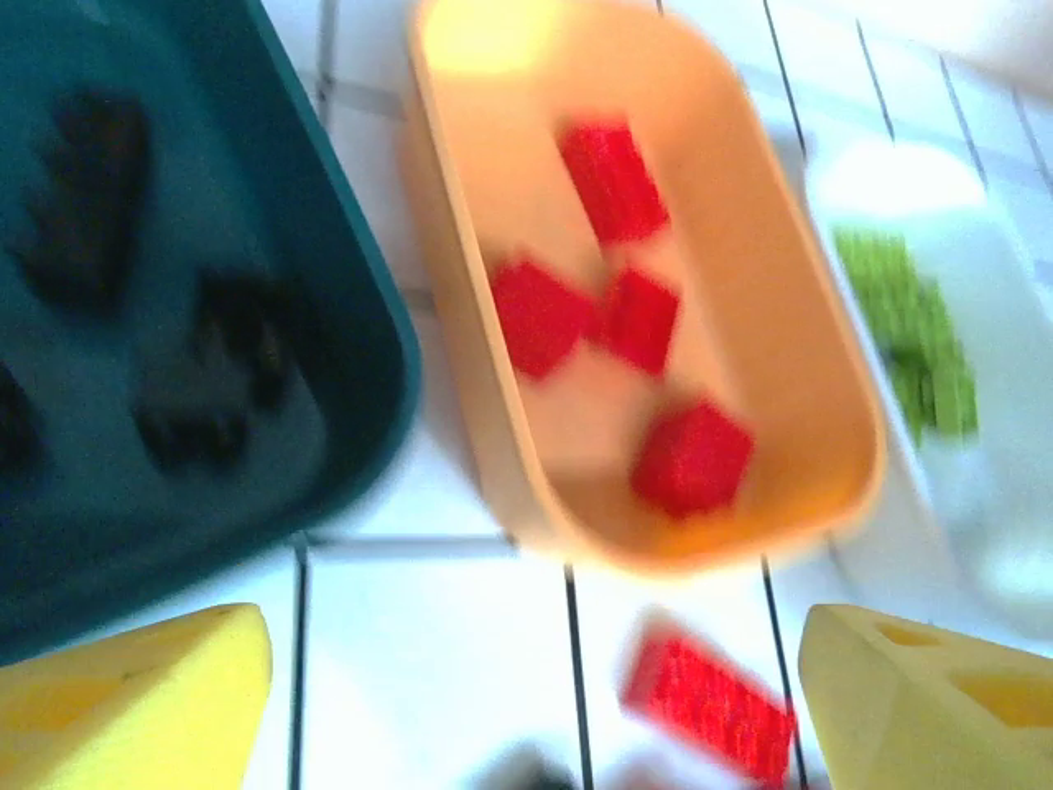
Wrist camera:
In the comparison between the orange tub and the small red brick seen at (693, 461), the closer to the camera is the small red brick.
To fit around the small red brick seen at (693, 461), the fingers should spread 4 cm.
